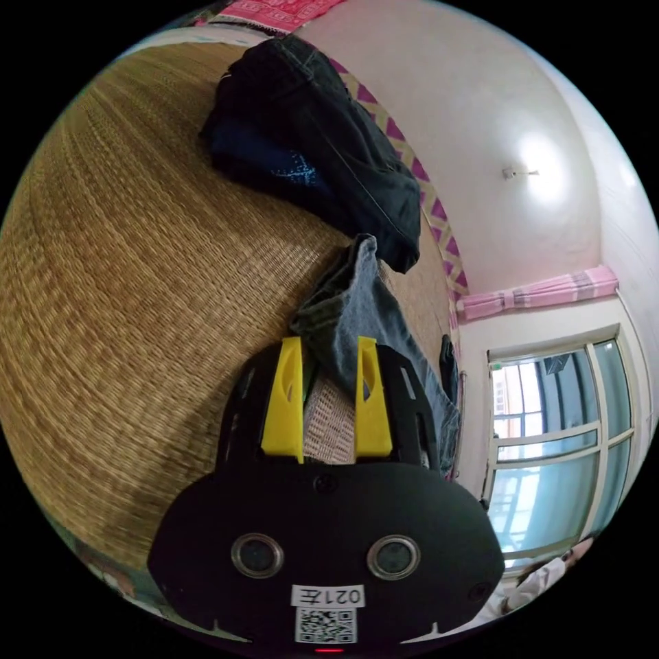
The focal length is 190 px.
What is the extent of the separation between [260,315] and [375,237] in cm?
22.9

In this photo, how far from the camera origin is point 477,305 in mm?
1769

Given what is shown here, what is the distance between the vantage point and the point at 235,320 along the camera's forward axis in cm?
14.5

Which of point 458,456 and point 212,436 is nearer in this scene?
point 212,436

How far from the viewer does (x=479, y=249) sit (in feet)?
5.057

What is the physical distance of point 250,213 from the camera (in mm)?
162

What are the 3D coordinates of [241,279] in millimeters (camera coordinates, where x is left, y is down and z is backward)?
(80, -49, -152)

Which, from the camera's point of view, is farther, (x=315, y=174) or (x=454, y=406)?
(x=454, y=406)

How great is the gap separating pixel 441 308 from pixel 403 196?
2.985ft

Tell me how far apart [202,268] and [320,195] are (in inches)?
6.41

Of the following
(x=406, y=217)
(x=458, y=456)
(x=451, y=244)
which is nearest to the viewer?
(x=406, y=217)

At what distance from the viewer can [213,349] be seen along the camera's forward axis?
0.129 m

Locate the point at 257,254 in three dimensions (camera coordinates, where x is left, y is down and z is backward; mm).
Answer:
(72, -77, -166)

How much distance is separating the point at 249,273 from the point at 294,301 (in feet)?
0.182

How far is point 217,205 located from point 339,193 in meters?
0.136

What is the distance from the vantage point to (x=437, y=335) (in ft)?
2.644

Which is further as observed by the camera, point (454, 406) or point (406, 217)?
point (454, 406)

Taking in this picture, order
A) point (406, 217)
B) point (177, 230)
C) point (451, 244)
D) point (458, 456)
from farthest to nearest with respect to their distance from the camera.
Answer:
point (451, 244), point (458, 456), point (406, 217), point (177, 230)

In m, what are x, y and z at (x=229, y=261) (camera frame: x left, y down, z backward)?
(0.089, -0.062, -0.144)

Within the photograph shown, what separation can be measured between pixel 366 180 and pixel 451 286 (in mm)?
2308

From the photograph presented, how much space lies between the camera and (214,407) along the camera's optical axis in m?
0.122

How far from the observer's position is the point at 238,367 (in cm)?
14.3

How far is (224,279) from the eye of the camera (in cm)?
13.9
